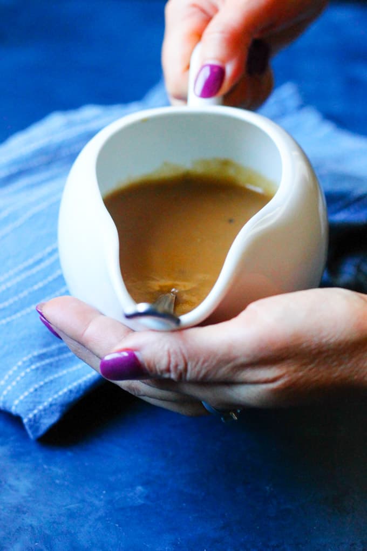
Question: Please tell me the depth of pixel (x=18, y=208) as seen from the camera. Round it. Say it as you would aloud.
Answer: fifty-eight centimetres

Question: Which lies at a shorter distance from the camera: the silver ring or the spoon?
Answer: the spoon

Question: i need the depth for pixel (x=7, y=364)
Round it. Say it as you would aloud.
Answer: forty-nine centimetres

